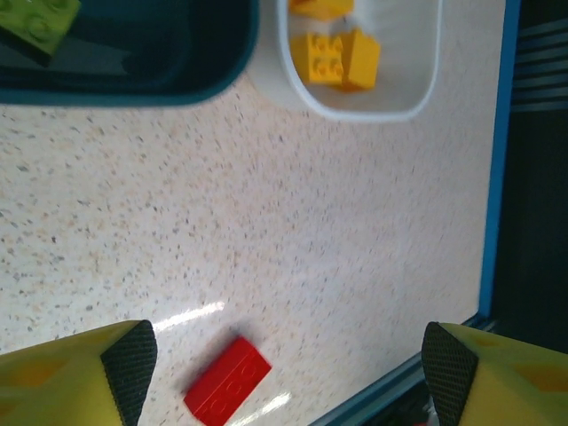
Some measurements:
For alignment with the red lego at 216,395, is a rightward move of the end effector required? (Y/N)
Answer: N.
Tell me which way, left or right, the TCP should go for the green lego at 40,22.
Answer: Left.
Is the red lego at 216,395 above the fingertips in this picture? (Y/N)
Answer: N.
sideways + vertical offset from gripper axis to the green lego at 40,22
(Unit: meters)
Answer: Left: 0.12 meters, up: 0.08 meters.
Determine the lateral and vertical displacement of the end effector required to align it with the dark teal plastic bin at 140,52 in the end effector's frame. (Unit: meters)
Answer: Left: 0.09 meters, up: 0.06 meters.
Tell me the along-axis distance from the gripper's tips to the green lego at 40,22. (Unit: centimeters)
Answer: 12 centimeters.
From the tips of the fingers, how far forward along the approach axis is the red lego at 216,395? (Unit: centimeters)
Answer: 10 centimeters.
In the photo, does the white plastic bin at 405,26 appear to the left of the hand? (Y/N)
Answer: N.
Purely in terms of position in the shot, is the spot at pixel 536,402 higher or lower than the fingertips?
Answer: Lower.
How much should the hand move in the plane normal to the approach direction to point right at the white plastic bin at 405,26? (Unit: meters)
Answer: Right: 0.10 meters, up: 0.08 meters.
